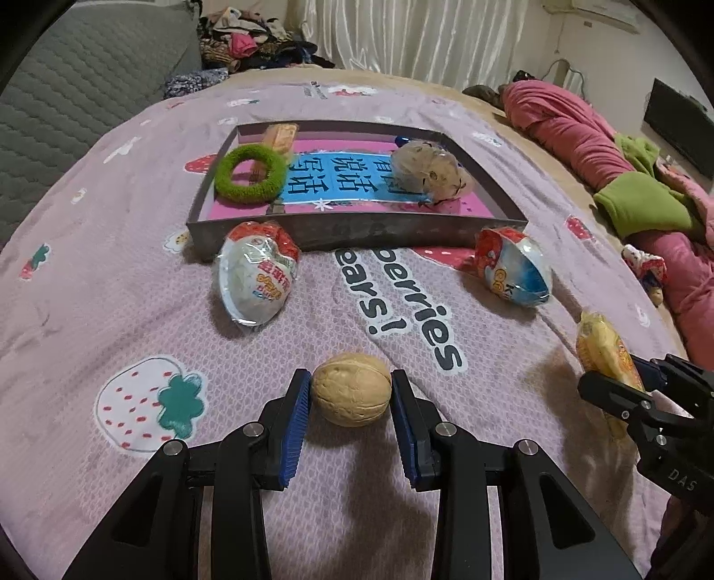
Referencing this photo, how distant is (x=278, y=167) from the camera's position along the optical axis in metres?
0.235

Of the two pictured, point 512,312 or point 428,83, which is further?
point 428,83

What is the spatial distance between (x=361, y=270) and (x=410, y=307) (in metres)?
0.047

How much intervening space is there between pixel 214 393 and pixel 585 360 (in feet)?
0.678

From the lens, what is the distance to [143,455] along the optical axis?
9.6cm

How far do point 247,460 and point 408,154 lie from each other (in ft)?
0.890

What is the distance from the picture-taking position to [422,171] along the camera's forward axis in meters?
0.232

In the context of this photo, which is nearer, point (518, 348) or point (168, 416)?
point (168, 416)

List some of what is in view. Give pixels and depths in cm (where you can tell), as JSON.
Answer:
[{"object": "green ring", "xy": [250, 174]}, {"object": "pink bedding", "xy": [580, 130]}, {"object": "red-and-white wrapped egg", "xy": [255, 275], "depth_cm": 13.9}, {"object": "blue-and-white wrapped egg", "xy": [513, 268], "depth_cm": 16.2}, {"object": "tray", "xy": [357, 229], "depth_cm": 20.2}, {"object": "walnut", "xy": [351, 388], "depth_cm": 10.1}]

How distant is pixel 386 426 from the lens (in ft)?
0.416

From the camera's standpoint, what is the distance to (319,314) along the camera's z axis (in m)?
0.170

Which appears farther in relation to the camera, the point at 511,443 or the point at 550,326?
the point at 550,326

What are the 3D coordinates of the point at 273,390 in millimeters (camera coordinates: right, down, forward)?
(-41, 44, 134)

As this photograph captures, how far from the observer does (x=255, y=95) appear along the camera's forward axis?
1.585 feet

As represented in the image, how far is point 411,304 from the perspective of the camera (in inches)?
7.09

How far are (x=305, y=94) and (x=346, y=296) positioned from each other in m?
0.583

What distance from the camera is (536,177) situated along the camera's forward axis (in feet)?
1.255

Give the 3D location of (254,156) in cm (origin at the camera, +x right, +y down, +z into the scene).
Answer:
(-10.2, -15.4, 24.3)
